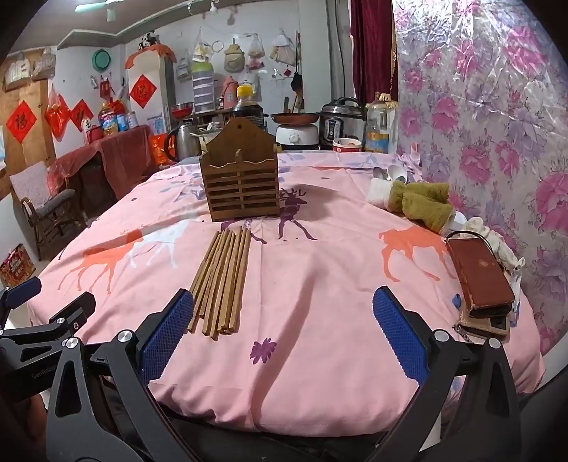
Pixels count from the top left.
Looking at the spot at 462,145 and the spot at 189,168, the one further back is the spot at 189,168.
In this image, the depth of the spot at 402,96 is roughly 61.6 cm.
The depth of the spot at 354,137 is 97.8 cm.
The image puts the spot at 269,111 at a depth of 234.6 cm.
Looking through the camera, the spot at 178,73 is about 198.8 cm away.
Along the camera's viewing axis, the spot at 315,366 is 17.9 cm out.
